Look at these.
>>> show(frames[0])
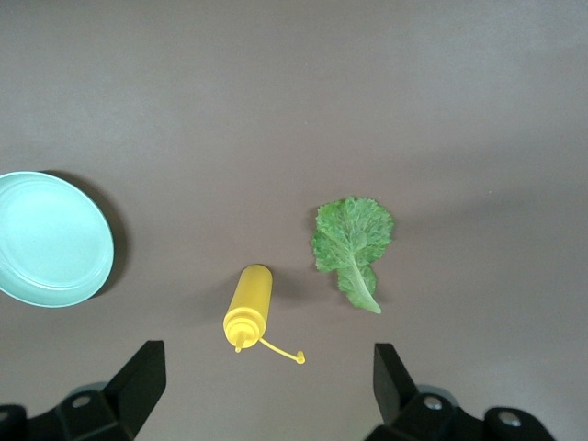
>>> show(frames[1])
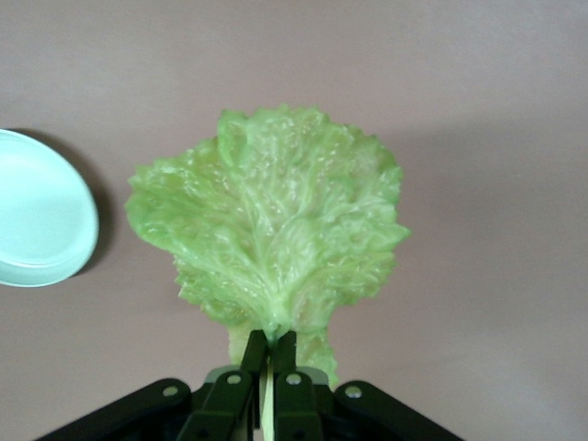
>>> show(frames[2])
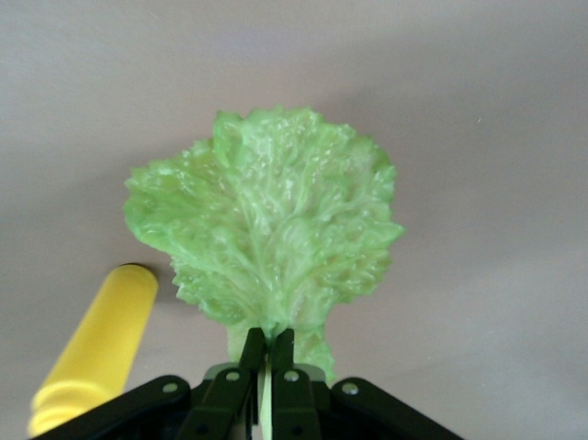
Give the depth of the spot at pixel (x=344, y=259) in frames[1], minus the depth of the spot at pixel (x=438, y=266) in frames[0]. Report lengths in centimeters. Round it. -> -37 centimetres.
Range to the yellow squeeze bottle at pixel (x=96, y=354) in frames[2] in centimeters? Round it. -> 24 centimetres.
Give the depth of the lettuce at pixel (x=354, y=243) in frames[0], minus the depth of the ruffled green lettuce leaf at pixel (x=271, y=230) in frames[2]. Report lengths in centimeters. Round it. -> 34 centimetres.
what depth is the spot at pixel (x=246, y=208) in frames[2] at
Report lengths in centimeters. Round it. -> 15 centimetres.
